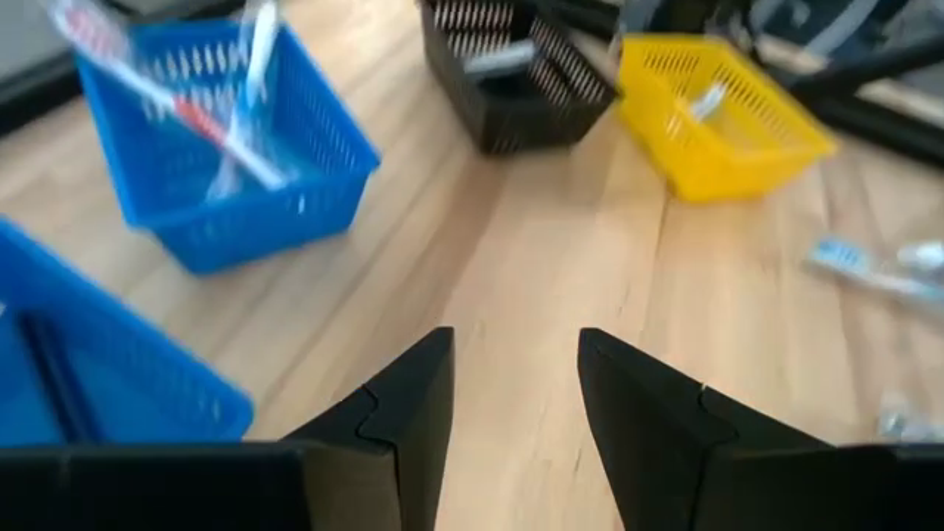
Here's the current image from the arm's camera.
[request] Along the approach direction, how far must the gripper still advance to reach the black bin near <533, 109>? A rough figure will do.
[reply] 242 mm
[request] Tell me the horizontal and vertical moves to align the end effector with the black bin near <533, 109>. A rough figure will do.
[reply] right 27 mm; up 47 mm
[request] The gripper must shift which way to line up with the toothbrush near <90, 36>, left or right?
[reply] left
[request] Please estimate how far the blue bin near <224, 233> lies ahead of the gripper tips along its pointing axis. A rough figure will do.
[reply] 122 mm
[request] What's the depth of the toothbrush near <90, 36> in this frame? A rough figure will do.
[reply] 243 mm
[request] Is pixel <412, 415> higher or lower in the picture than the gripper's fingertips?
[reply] lower
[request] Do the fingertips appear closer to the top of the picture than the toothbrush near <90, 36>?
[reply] no
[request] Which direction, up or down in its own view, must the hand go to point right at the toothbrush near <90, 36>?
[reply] up
